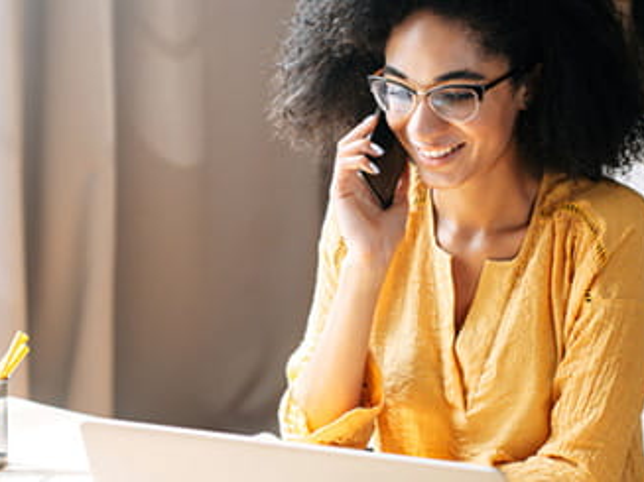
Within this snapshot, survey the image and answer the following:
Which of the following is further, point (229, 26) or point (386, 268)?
point (229, 26)

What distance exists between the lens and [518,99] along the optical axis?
1.35 metres

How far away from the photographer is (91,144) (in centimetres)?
235

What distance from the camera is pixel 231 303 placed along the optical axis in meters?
2.83

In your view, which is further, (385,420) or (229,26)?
(229,26)

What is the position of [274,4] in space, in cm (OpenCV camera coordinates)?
(-10, -48, 276)

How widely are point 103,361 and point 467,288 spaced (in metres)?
1.14

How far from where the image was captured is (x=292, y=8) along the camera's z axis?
2806 mm

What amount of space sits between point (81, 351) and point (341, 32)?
3.84ft

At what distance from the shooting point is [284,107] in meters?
1.51

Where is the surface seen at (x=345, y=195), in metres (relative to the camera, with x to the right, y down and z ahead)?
(0.02, -0.05, 1.42)

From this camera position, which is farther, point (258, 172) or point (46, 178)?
point (258, 172)

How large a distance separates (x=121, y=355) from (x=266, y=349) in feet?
1.44

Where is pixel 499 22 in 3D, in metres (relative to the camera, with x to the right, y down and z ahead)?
(0.16, -0.20, 1.28)

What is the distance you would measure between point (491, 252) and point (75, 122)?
1091mm

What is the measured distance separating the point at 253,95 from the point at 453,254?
1388 mm

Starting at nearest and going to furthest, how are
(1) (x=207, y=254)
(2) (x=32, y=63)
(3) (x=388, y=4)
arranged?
(3) (x=388, y=4) → (2) (x=32, y=63) → (1) (x=207, y=254)

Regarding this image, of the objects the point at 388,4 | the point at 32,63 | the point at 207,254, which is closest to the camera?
the point at 388,4

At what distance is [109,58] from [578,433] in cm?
133

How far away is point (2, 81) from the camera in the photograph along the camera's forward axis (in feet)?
7.00

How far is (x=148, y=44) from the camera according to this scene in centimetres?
251

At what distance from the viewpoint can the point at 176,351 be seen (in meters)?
2.71

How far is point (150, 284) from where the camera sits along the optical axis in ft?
8.60
